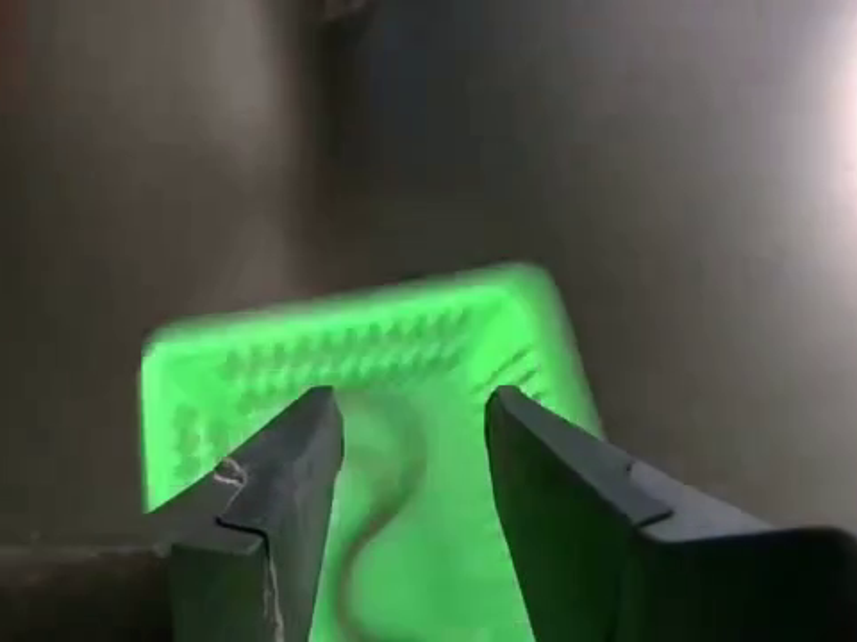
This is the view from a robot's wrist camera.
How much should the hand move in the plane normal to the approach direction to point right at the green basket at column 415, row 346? 0.2 inches right, 0.8 inches down
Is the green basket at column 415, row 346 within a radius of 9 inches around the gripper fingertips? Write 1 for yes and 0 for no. 1
